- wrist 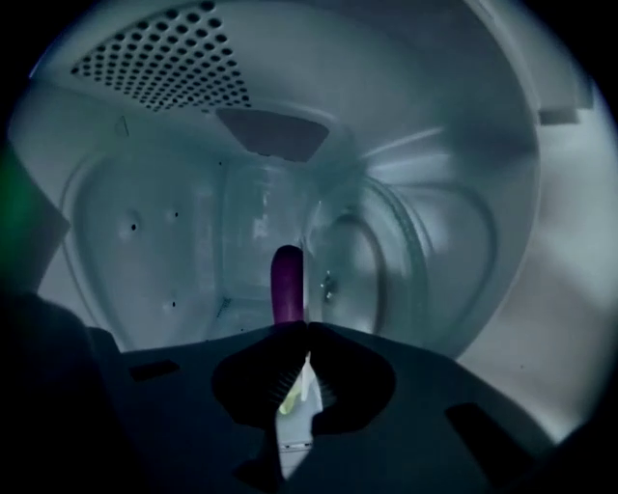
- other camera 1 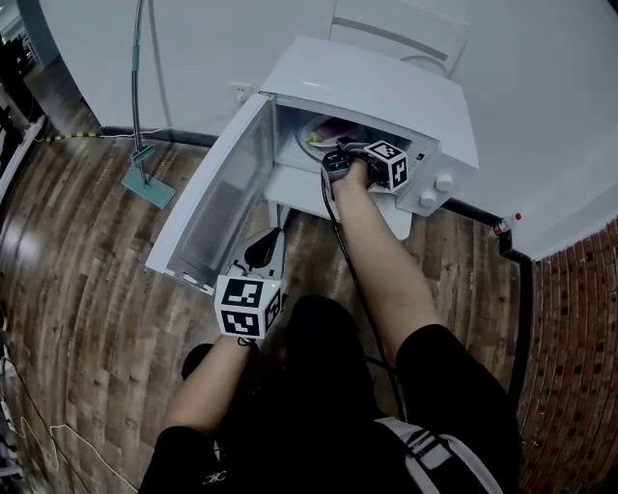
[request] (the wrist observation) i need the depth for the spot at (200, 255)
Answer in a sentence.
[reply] Along the camera's viewing axis, the spot at (200, 255) is 20.5 cm out.
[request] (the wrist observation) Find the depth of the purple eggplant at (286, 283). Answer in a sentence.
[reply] Measured from the camera, the purple eggplant at (286, 283) is 14.0 cm away.
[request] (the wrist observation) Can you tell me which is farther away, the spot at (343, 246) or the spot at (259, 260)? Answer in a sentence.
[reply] Of the pair the spot at (343, 246) and the spot at (259, 260), the one farther out is the spot at (259, 260).
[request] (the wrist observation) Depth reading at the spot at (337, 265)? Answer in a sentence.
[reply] The distance from the camera to the spot at (337, 265) is 17.4 cm.
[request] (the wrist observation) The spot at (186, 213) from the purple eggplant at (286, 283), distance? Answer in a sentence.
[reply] The direct distance between the spot at (186, 213) and the purple eggplant at (286, 283) works out to 16.7 cm.
